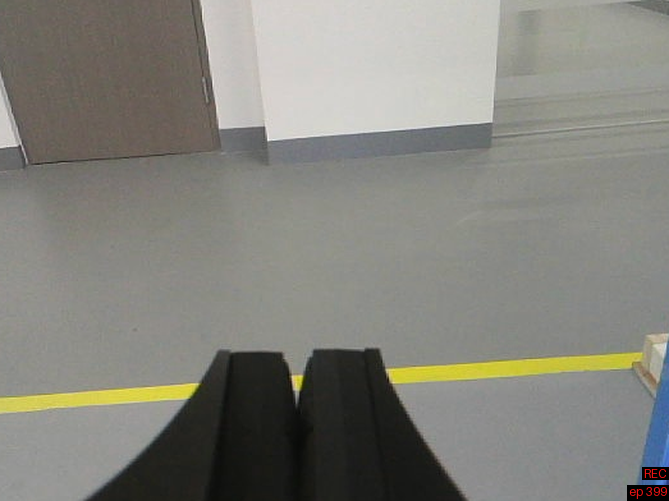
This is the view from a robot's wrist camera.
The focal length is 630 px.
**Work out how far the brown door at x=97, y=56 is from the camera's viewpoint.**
The depth is 2.62 m.

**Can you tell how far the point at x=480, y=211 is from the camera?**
Close to 2.15 m.

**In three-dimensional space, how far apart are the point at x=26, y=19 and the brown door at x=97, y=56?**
That's roughly 0.31 m.

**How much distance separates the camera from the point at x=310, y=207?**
The point at x=310, y=207 sits about 2.24 m away.

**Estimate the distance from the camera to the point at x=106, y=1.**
Maybe 2.52 m.

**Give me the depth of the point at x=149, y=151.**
Estimated at 2.83 m.

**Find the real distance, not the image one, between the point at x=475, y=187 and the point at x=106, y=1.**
approx 1.65 m

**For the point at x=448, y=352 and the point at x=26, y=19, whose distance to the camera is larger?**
It's the point at x=26, y=19.

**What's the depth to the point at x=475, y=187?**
It's roughly 2.32 m from the lens.

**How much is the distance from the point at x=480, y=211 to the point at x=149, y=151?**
Looks like 1.53 m.

